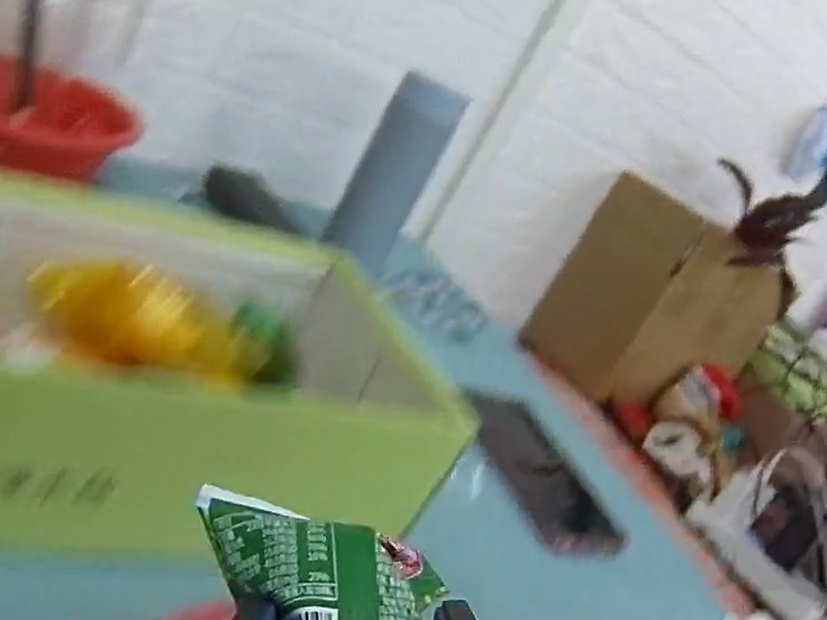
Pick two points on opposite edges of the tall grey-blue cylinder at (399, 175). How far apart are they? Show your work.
True size ~ 5.7 cm
Endpoints: (362, 156), (423, 188)
Apparent size = sqrt((423 - 362)**2 + (188 - 156)**2) = 69 px
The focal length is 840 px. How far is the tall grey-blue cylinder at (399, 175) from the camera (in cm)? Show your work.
Depth = focal length * true size / apparent size = 840 * 5.7 / 69 = 69.4 cm
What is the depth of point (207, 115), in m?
0.729
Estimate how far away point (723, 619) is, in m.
0.545
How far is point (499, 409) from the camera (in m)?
0.623
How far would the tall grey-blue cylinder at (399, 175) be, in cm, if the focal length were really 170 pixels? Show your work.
Depth = focal length * true size / apparent size = 170 * 5.7 / 69 = 14.0 cm
